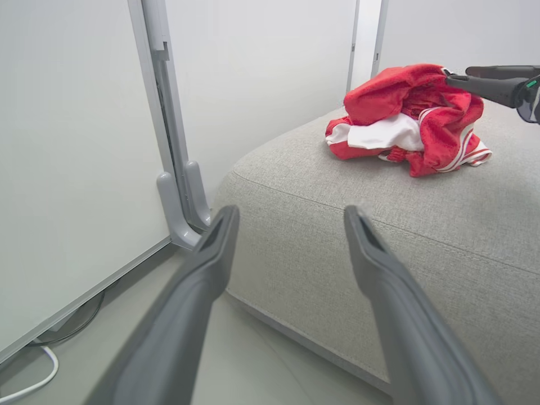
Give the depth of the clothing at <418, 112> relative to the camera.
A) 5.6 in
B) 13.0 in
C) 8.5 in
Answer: B
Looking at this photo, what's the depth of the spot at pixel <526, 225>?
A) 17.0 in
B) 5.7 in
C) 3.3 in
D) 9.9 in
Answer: D
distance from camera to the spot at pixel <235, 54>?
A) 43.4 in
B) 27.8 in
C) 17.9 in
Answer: B
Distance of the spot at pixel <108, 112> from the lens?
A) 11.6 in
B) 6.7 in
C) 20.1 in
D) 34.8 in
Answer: C
